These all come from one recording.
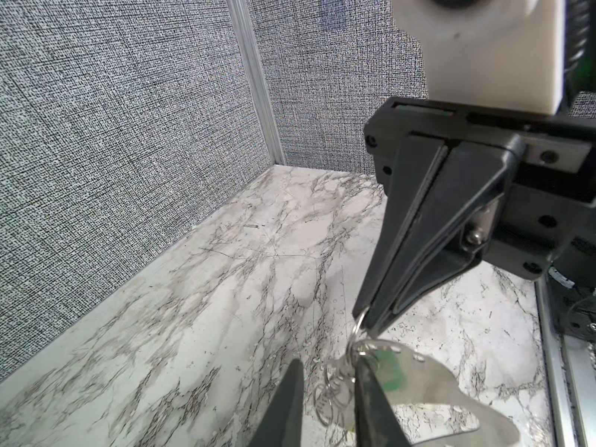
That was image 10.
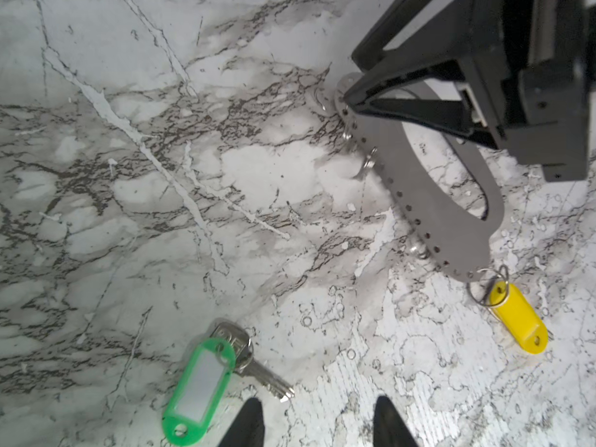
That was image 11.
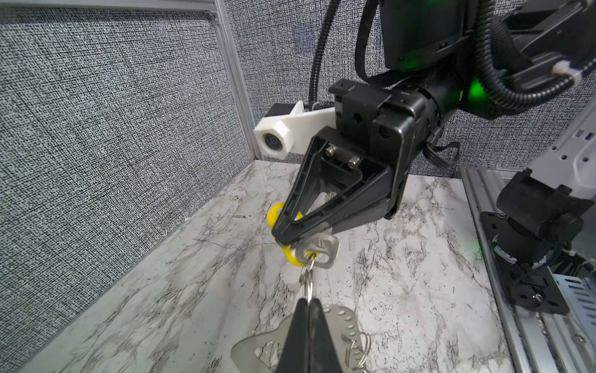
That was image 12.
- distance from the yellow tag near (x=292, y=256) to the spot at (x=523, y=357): 369 mm
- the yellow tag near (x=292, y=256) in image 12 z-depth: 129 mm
